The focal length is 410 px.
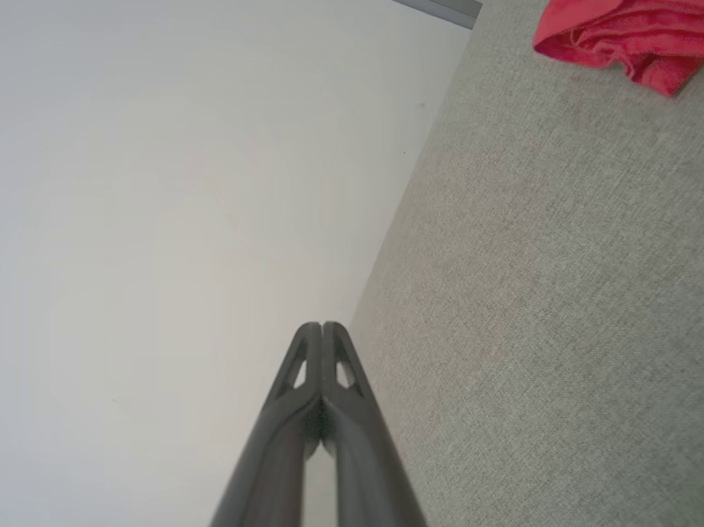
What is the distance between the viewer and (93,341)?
650mm

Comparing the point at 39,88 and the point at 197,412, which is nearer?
the point at 39,88

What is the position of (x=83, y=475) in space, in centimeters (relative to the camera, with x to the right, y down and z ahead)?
(-50.9, 40.3, 71.7)

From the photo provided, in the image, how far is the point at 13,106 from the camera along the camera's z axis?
20.55 inches

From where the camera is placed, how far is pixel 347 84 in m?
0.573

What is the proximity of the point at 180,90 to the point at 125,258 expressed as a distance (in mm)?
263

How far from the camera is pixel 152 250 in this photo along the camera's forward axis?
0.622 metres

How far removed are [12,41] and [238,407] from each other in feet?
2.101

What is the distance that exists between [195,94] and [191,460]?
0.652 m

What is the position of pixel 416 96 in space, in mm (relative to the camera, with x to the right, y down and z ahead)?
(87, -227, 591)

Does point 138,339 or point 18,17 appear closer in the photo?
point 18,17

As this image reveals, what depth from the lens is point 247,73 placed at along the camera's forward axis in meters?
0.552

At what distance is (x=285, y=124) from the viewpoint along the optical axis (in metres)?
0.582

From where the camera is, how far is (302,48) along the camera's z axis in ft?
1.802

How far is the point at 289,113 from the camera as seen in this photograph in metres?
0.578

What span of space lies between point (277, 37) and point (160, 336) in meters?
0.485

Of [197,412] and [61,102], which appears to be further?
[197,412]

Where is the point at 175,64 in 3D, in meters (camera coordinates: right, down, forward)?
(-0.227, -0.257, 0.536)

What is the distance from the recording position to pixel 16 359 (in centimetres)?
62.6

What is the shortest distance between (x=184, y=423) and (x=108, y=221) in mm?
390

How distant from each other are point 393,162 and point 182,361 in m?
0.480
